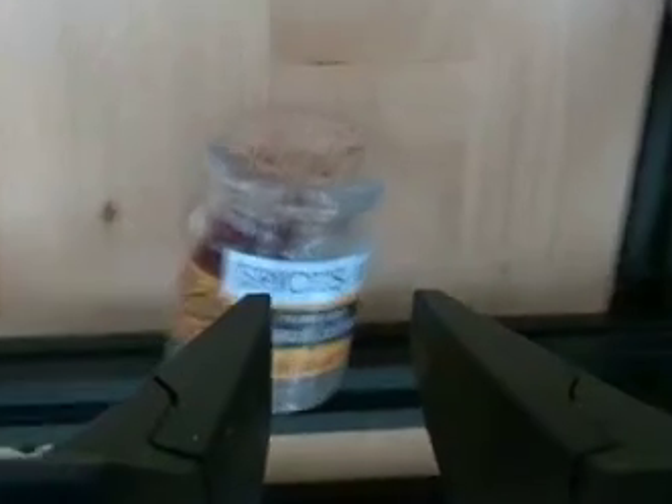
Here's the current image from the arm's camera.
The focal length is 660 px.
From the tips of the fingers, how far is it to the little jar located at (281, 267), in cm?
2.5 cm.

